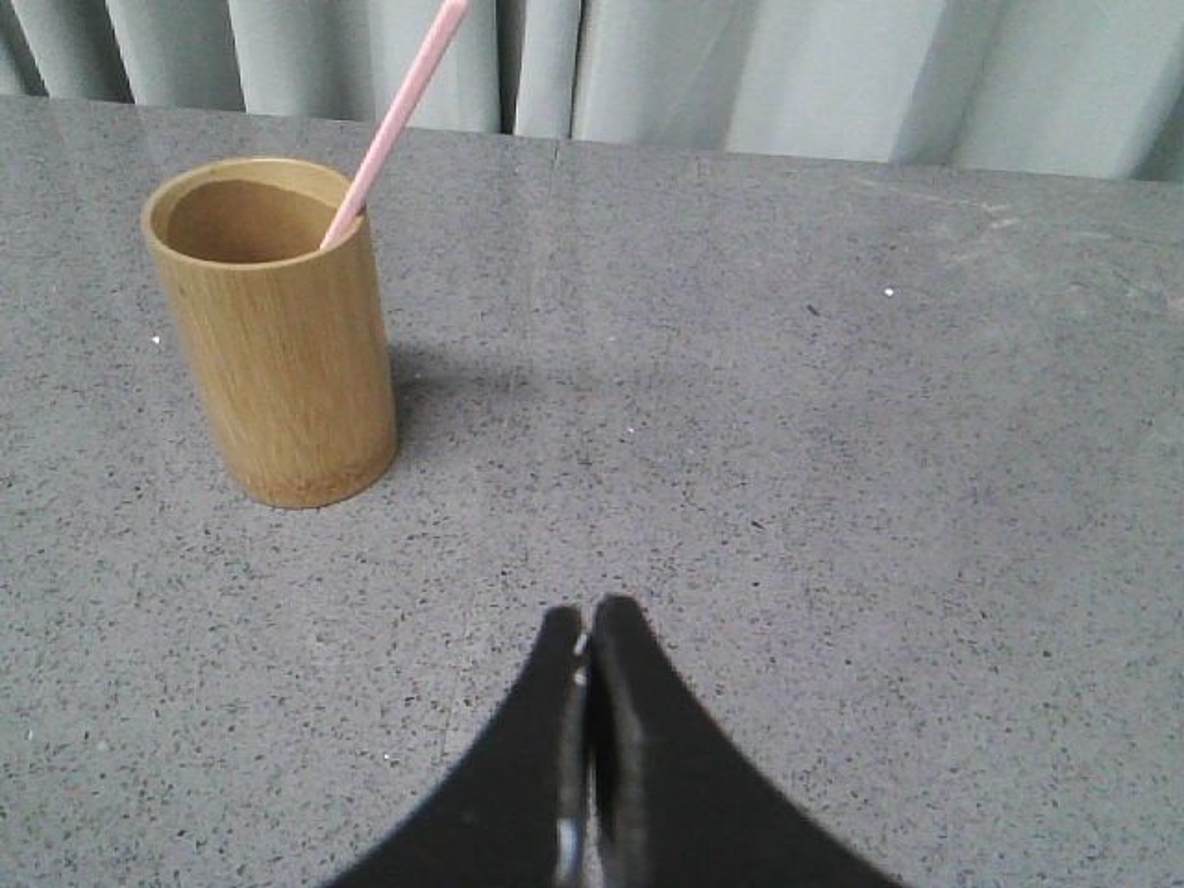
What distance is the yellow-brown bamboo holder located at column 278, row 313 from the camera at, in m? 0.329 m.
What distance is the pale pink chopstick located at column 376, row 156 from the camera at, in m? 0.329 m.
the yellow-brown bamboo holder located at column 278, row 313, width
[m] 0.076 m.
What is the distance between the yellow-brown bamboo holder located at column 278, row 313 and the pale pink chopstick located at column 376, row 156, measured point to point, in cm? 6.7 cm.
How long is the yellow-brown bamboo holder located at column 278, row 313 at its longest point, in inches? 5.8 in.
